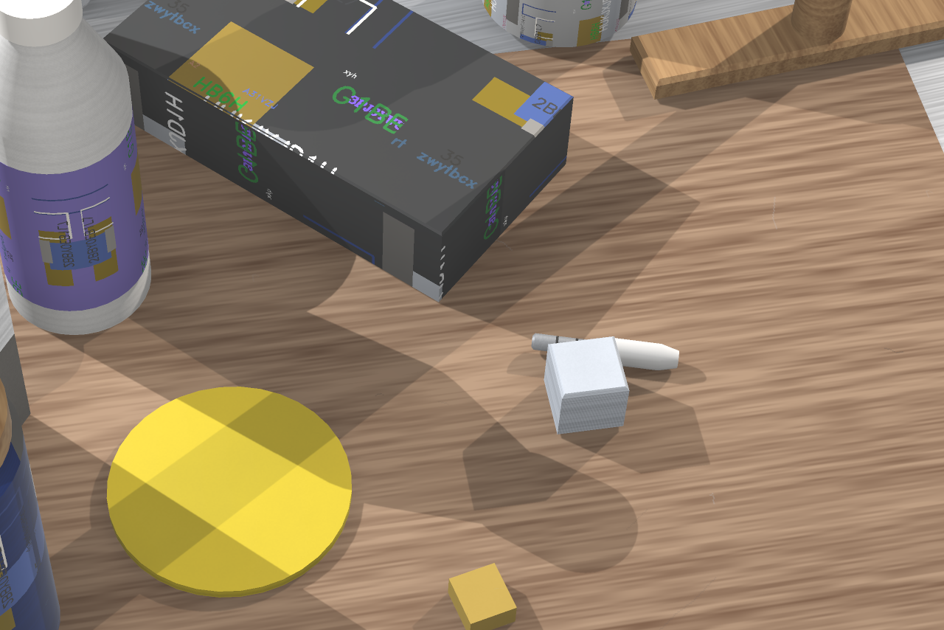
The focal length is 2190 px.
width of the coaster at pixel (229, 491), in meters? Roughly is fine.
0.09 m
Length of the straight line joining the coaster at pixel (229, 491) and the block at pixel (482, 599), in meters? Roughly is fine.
0.10 m
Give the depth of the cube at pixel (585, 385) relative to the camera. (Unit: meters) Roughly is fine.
0.80 m
